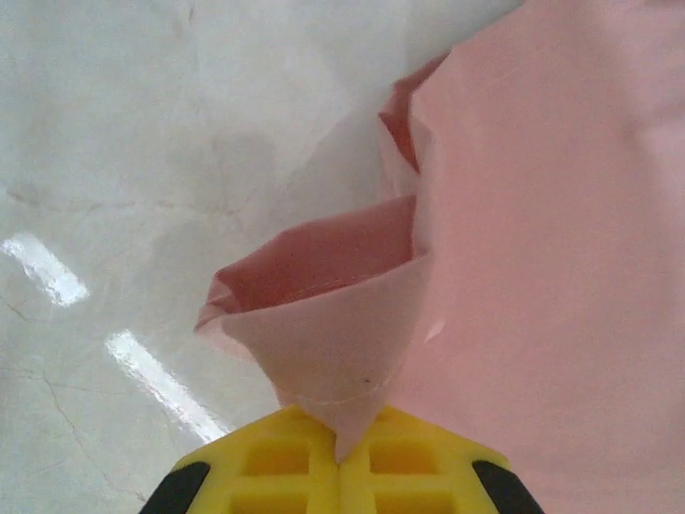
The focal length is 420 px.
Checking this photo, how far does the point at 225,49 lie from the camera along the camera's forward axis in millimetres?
132

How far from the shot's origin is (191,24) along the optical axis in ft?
0.42

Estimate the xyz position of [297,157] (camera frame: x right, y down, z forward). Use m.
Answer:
(-0.013, -0.034, 0.144)

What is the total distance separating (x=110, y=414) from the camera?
0.480ft

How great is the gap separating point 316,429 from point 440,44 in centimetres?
13.5

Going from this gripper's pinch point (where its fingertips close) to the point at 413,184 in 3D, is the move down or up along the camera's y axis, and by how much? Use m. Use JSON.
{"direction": "up", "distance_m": 0.062}

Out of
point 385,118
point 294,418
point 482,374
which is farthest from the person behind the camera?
point 482,374

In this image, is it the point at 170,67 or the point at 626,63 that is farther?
the point at 626,63

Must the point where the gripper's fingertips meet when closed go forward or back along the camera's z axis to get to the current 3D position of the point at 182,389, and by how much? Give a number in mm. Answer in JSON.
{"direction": "forward", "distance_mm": 58}

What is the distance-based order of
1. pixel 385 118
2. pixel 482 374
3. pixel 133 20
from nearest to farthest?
pixel 133 20 < pixel 385 118 < pixel 482 374

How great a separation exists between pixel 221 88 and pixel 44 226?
0.230ft

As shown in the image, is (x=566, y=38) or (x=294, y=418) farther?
(x=566, y=38)

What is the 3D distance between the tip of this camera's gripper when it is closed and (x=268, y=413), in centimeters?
7.7

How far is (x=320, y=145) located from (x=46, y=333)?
11.0cm

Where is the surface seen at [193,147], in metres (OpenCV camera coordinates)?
(-0.046, -0.036, 0.135)

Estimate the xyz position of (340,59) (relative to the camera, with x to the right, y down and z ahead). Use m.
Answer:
(0.002, -0.067, 0.141)

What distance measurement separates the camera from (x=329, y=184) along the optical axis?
5.83 inches

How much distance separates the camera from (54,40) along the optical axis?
0.395ft

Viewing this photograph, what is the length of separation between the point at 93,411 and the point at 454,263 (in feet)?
0.46

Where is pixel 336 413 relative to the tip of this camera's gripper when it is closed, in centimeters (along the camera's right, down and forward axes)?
(-0.1, -0.7, -1.6)

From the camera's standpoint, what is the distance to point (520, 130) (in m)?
0.16

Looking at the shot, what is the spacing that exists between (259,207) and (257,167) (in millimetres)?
13

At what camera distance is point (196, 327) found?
0.14 meters

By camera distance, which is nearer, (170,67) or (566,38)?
(170,67)

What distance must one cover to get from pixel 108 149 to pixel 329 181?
0.07 m

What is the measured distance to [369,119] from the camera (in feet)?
0.48

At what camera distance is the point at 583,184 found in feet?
0.56
